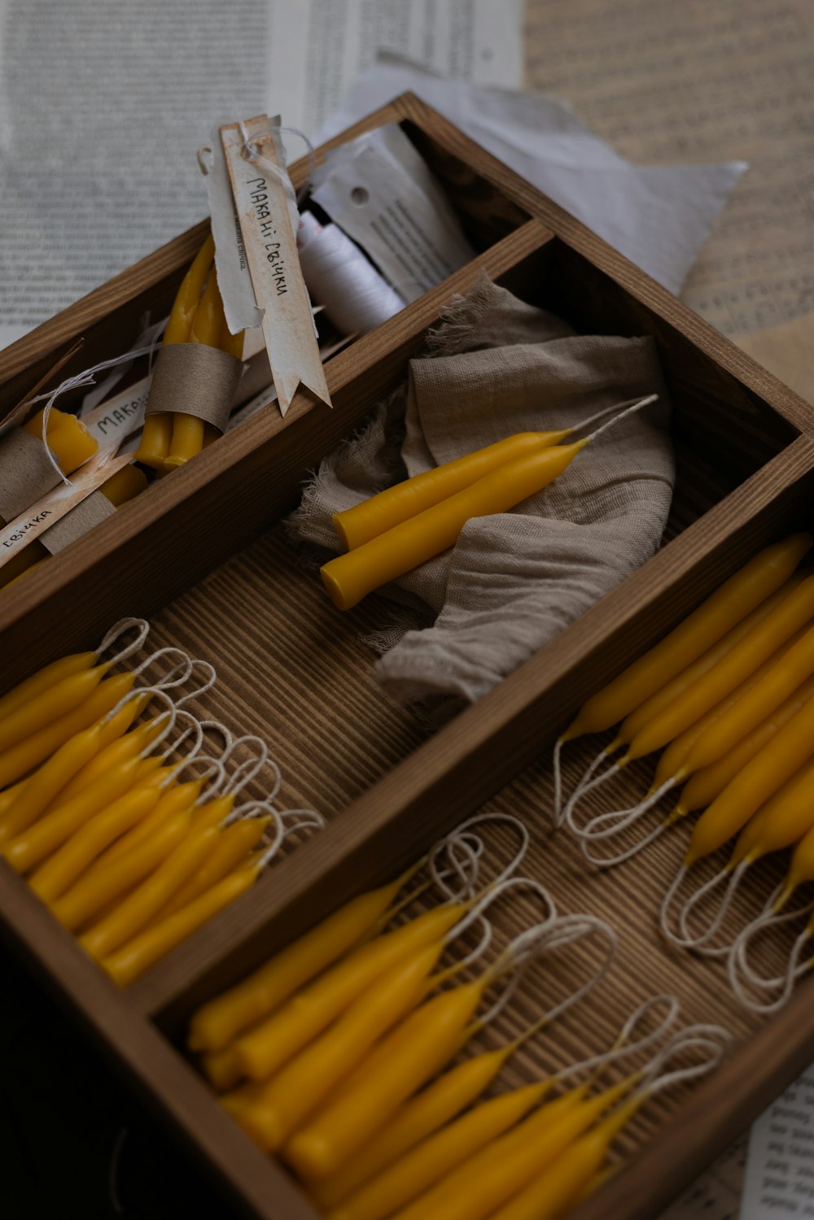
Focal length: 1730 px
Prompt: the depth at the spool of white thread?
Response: 61.7 centimeters

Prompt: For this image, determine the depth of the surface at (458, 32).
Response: 77.5 centimeters

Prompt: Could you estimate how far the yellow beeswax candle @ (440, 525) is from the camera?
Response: 57.8 centimeters

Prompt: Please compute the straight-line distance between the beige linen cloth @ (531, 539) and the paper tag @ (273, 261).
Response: 13.3 centimeters

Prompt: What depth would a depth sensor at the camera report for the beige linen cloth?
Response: 56.8 centimeters

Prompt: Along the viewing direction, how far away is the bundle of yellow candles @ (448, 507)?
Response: 58.0 centimeters

